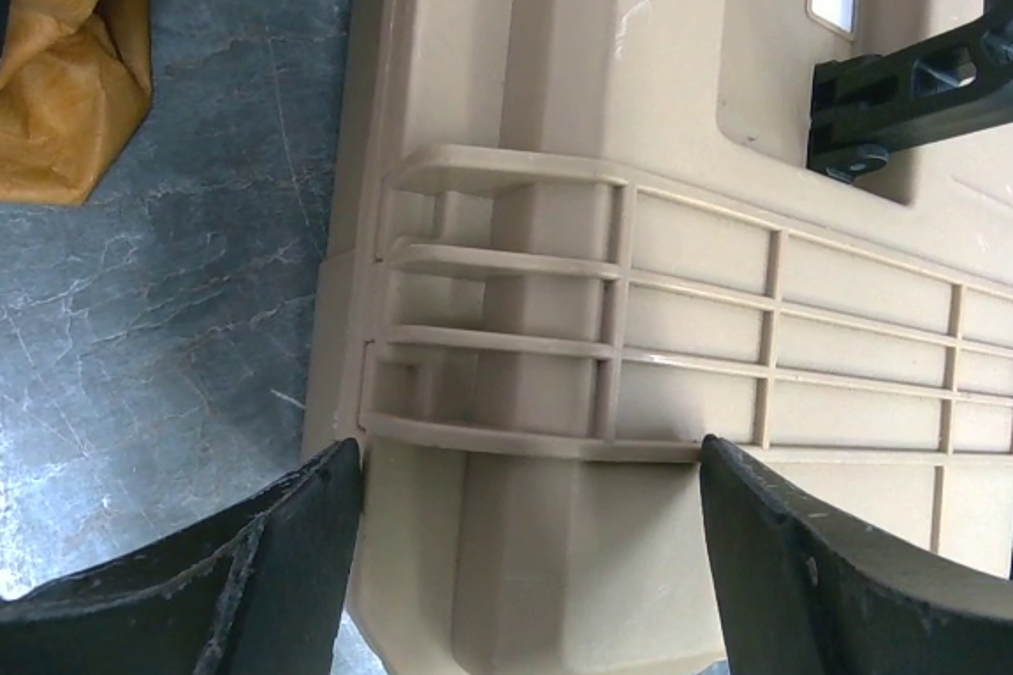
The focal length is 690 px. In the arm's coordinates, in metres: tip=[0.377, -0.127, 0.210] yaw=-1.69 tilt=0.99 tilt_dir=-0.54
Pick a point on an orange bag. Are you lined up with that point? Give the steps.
Orange bag: at (67, 99)
Where the gripper would land if lowered straight down: (532, 460)
Offset right in the picture: about -0.094 m
Offset up in the picture: about 0.121 m
Picture right, in the arm's axes = (cos(yaw), sin(yaw)) = (cos(-1.69), sin(-1.69)) = (-0.119, -0.993)
Picture up, in the arm's axes = (-sin(yaw), cos(yaw)) = (0.993, -0.119)
Move = offset right * picture right + offset up * picture up = -0.094 * (-0.119, -0.993) + 0.121 * (0.993, -0.119) = (0.131, 0.079) m
New position = tip + move = (0.377, -0.127) + (0.131, 0.079) = (0.508, -0.048) m
Distance to move = sqrt(0.131^2 + 0.079^2) = 0.153 m
Lined up (within 0.02 m)? 0.153 >= 0.02, so no
